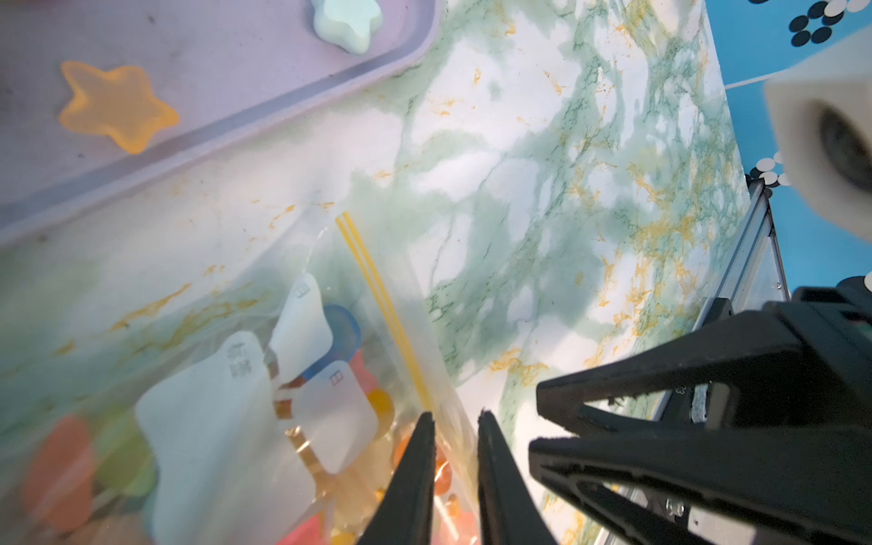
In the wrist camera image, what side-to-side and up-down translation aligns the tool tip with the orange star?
left: 86 mm / up: 85 mm
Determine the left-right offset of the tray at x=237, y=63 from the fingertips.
left: 67 mm
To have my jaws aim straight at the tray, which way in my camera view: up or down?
up
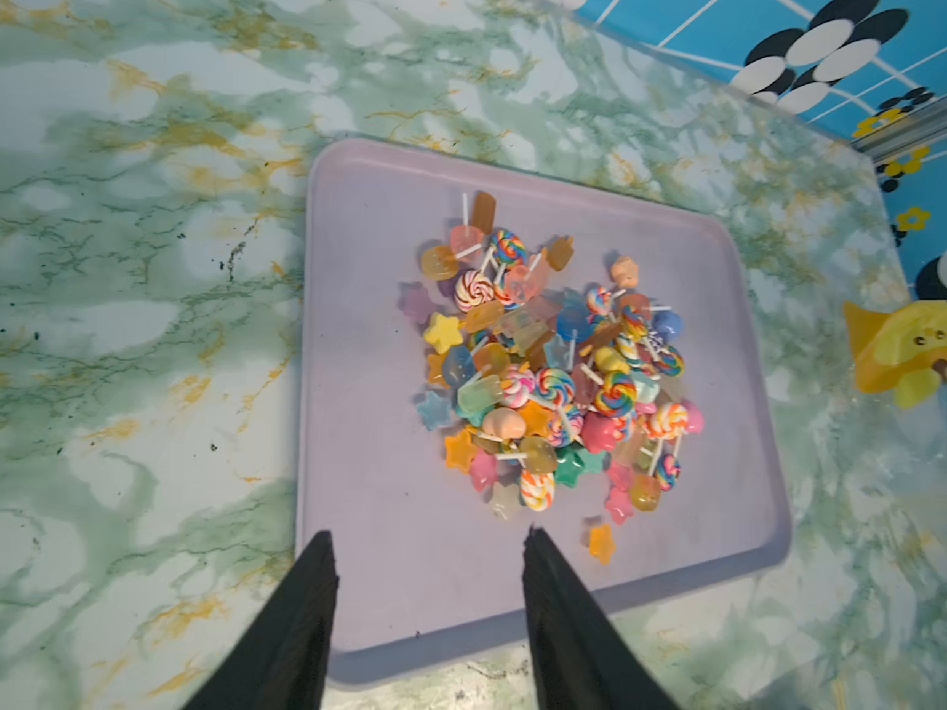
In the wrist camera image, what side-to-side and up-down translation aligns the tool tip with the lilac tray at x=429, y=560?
right: 4 mm / down: 128 mm
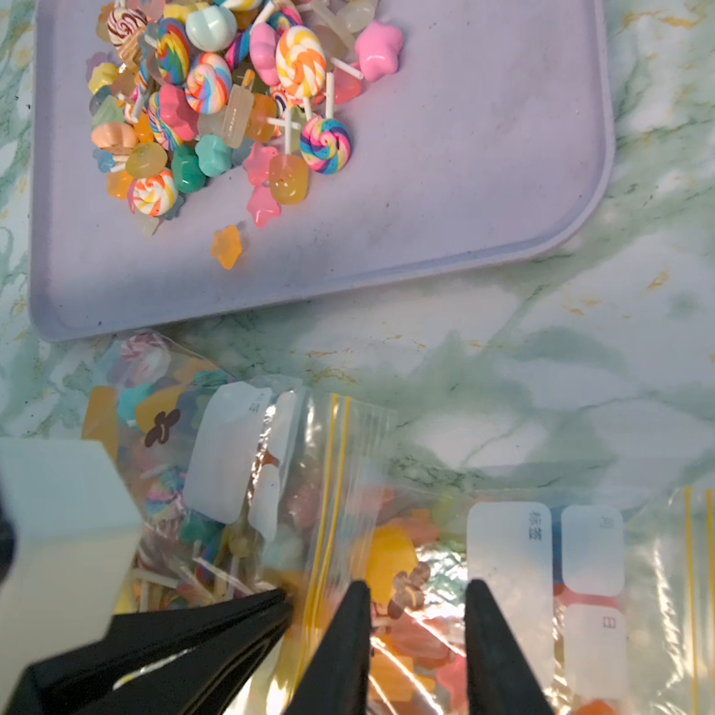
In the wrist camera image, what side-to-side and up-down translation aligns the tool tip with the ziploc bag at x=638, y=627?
right: 75 mm / down: 44 mm
